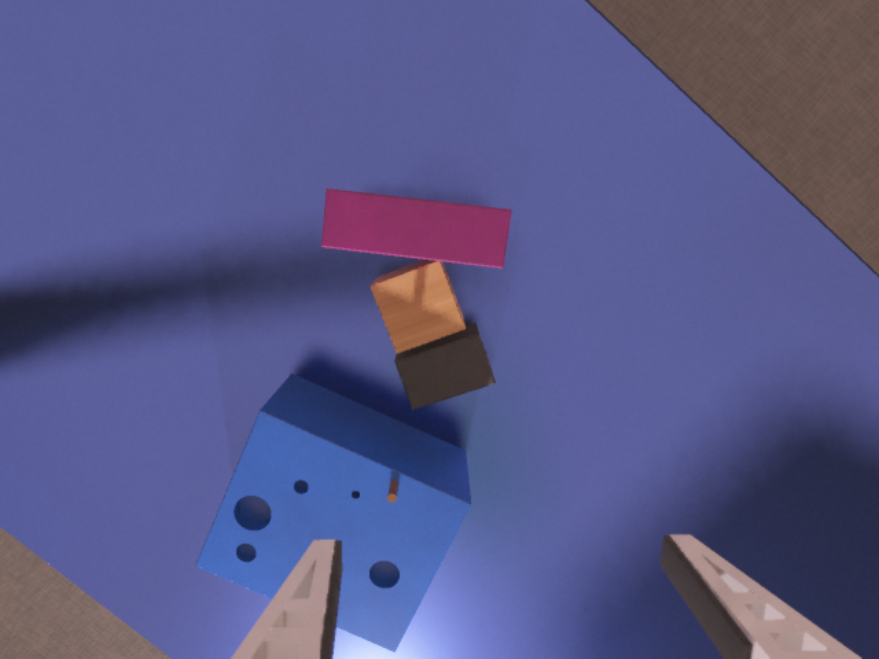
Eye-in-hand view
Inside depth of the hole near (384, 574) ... 0.8 centimetres
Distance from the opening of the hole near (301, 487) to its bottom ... 0.7 centimetres
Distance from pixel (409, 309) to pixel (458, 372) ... 4.8 centimetres
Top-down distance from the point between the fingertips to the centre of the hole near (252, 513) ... 15.3 centimetres
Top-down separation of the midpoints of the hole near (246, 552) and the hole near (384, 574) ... 7.9 centimetres
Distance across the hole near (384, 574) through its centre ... 1.7 centimetres
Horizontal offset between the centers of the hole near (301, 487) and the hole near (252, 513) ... 3.3 centimetres
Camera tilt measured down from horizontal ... 79 deg
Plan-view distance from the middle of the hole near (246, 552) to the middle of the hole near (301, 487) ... 5.3 centimetres
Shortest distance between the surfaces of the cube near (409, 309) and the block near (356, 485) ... 5.1 centimetres
